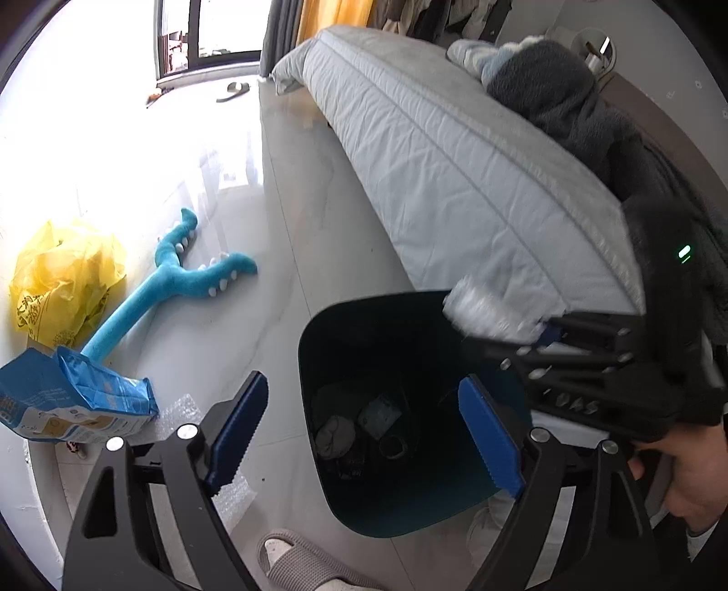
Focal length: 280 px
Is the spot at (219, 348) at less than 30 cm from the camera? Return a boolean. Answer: False
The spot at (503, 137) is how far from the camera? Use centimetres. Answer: Its depth is about 24.1 cm.
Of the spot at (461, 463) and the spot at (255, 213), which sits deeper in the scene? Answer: My answer is the spot at (255, 213).
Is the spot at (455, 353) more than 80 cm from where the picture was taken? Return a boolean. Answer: False
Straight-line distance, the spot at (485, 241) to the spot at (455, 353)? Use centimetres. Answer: Roughly 15.5 cm.
